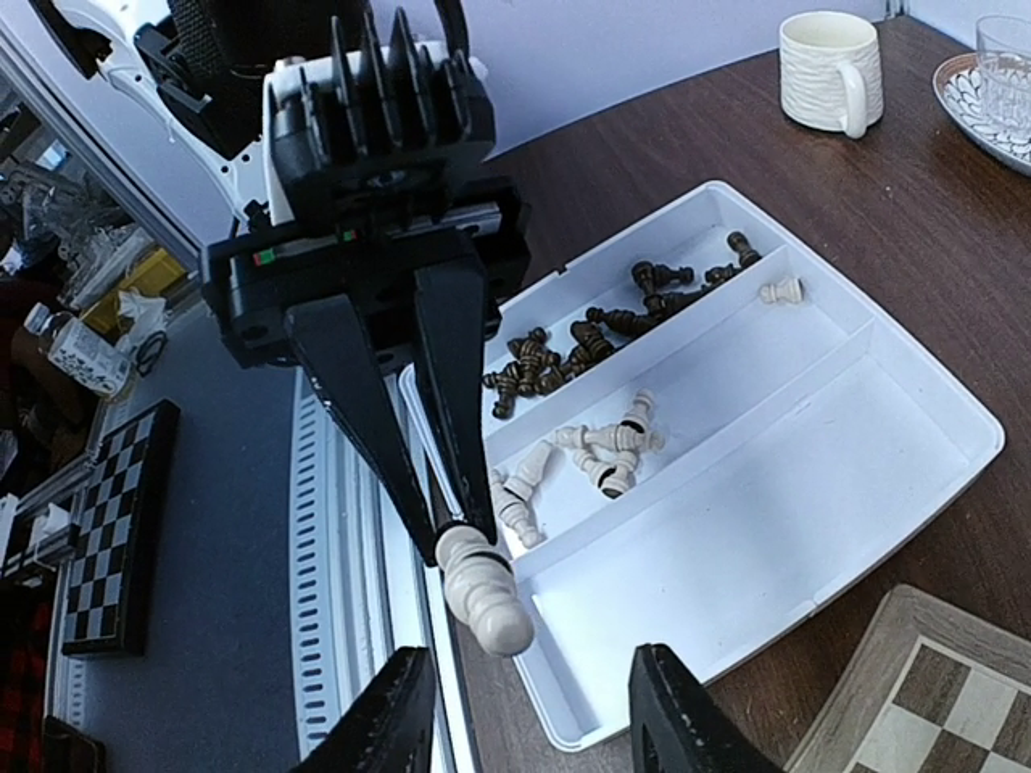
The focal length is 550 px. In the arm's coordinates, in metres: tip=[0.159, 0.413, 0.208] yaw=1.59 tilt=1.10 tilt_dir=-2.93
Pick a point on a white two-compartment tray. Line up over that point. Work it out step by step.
White two-compartment tray: pixel (822, 435)
Spot straight below the gripper: (669, 706)
Gap right in the image ≈ 0.109 m
Gap up in the image ≈ 0.130 m
Image right, in the arm's axes = (cos(yaw), sin(yaw)) = (cos(1.59), sin(1.59)) = (-0.019, 1.000)
Image up, in the arm's axes = (-sin(yaw), cos(yaw)) = (-1.000, -0.019)
Move = gap right × image right + gap up × image up = 0.109 × (-0.019, 1.000) + 0.130 × (-1.000, -0.019) = (-0.132, 0.107) m
New position = tip + move = (0.159, 0.413) + (-0.132, 0.107) = (0.027, 0.520) m
Distance to move = √((-0.132)² + 0.107²) = 0.170 m
Lined up to begin with (within 0.02 m)? 0.170 ≥ 0.02, so no
